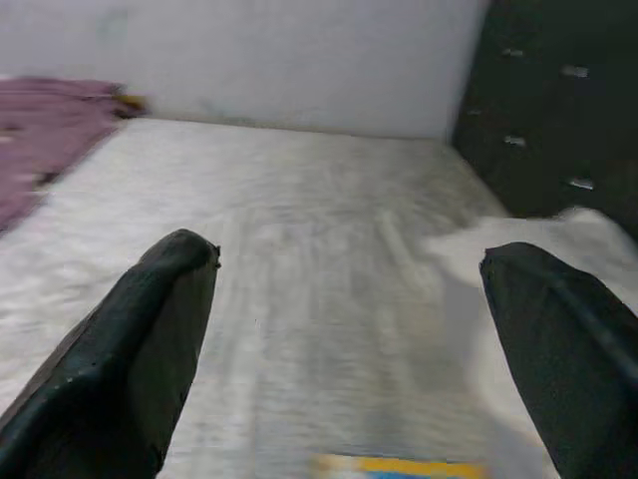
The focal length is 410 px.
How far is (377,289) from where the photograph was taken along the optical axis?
2.421 feet

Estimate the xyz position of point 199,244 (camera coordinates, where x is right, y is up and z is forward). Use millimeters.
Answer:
(-27, -2, 93)

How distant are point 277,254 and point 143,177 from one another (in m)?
0.447

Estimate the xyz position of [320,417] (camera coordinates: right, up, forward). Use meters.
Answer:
(0.001, -0.230, 0.516)

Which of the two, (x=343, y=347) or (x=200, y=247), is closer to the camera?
(x=200, y=247)

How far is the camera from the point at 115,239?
0.784m

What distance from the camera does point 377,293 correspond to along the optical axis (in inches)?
28.64

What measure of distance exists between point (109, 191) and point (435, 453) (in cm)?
84.3

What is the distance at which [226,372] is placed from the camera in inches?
21.93

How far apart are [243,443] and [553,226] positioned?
580 mm

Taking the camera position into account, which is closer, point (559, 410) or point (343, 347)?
point (559, 410)

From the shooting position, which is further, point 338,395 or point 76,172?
point 76,172

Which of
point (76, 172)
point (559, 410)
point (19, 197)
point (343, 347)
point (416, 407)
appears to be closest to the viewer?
point (559, 410)

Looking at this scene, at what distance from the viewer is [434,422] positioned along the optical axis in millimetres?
528

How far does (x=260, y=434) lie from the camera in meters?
0.489

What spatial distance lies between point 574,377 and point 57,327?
685 millimetres

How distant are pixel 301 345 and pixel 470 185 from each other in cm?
76.3

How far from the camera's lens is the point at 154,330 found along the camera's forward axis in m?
0.065

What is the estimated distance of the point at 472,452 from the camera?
0.499 m

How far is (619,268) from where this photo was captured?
559mm

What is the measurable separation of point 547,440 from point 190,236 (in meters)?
0.085

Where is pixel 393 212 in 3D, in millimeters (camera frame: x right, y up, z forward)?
(176, 57, 978)

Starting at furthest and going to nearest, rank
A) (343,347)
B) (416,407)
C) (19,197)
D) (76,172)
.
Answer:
1. (76,172)
2. (19,197)
3. (343,347)
4. (416,407)
